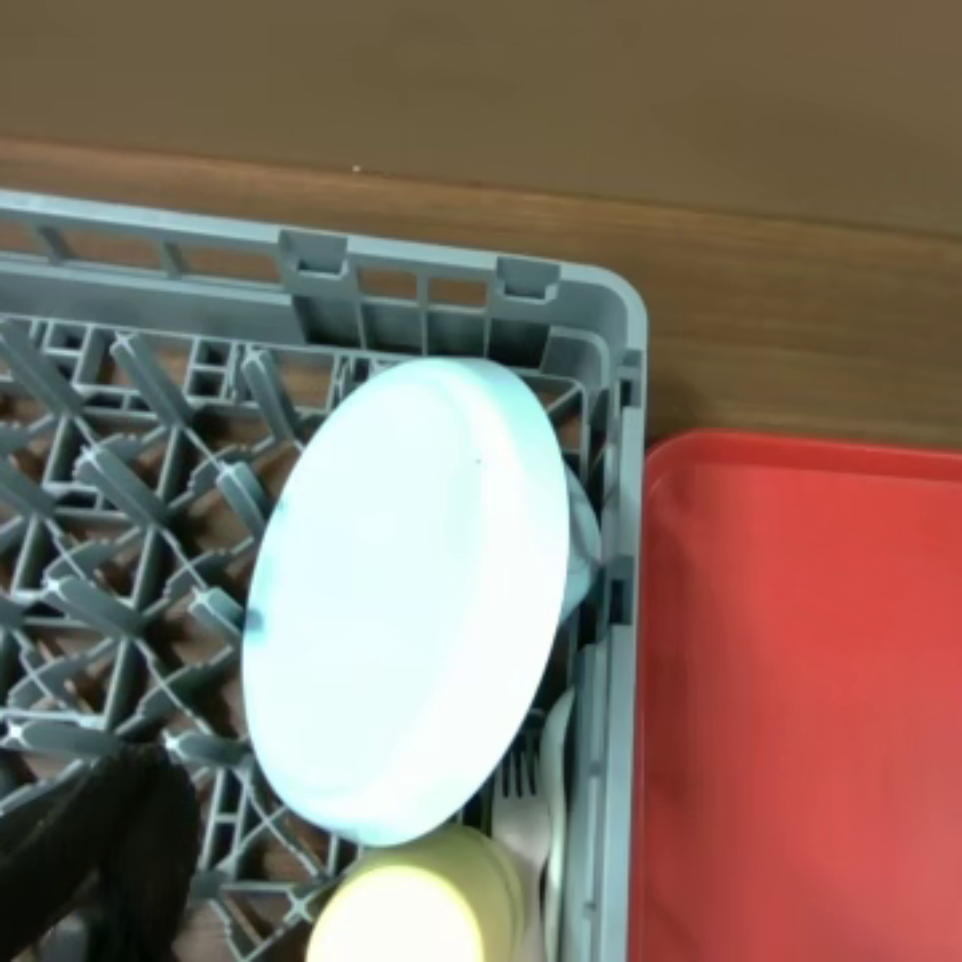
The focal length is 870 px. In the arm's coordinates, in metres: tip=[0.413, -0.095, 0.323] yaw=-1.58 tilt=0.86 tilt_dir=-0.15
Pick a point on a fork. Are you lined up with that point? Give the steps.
Fork: at (530, 805)
Where the gripper would land if lowered straight down: (495, 823)
Offset right in the image ≈ 0.015 m
Offset up in the image ≈ 0.007 m
Image right, in the arm's axes = (cos(yaw), sin(yaw)) = (cos(-1.58), sin(-1.58)) = (-0.009, -1.000)
Image up, in the arm's axes = (-sin(yaw), cos(yaw)) = (1.000, -0.009)
Move = offset right × image right + offset up × image up = 0.015 × (-0.009, -1.000) + 0.007 × (1.000, -0.009) = (0.007, -0.015) m
Target = tip + move = (0.413, -0.095) + (0.007, -0.015) = (0.420, -0.110) m
Distance to move = √(0.007² + (-0.015)²) = 0.017 m
Lined up (within 0.02 m)? 0.017 < 0.02, so yes
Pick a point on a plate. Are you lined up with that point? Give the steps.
Plate: at (410, 602)
Where the gripper would land if lowered straight down: (495, 823)
Offset right in the image ≈ -0.037 m
Offset up in the image ≈ 0.069 m
Image right, in the arm's axes = (cos(yaw), sin(yaw)) = (cos(-1.58), sin(-1.58)) = (-0.009, -1.000)
Image up, in the arm's axes = (-sin(yaw), cos(yaw)) = (1.000, -0.009)
Move = offset right × image right + offset up × image up = -0.037 × (-0.009, -1.000) + 0.069 × (1.000, -0.009) = (0.069, 0.036) m
Target = tip + move = (0.413, -0.095) + (0.069, 0.036) = (0.482, -0.059) m
Distance to move = √(0.069² + 0.036²) = 0.078 m
Lined up (within 0.02 m)? 0.078 ≥ 0.02, so no
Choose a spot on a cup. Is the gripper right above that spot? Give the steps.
Cup: at (420, 904)
Where the gripper would land if lowered straight down: (495, 823)
Offset right in the image ≈ -0.026 m
Offset up in the image ≈ -0.026 m
Image right, in the arm's axes = (cos(yaw), sin(yaw)) = (cos(-1.58), sin(-1.58)) = (-0.009, -1.000)
Image up, in the arm's axes = (-sin(yaw), cos(yaw)) = (1.000, -0.009)
Move = offset right × image right + offset up × image up = -0.026 × (-0.009, -1.000) + (-0.026) × (1.000, -0.009) = (-0.026, 0.026) m
Target = tip + move = (0.413, -0.095) + (-0.026, 0.026) = (0.387, -0.069) m
Distance to move = √((-0.026)² + 0.026²) = 0.037 m
Lined up (within 0.02 m)? 0.037 ≥ 0.02, so no
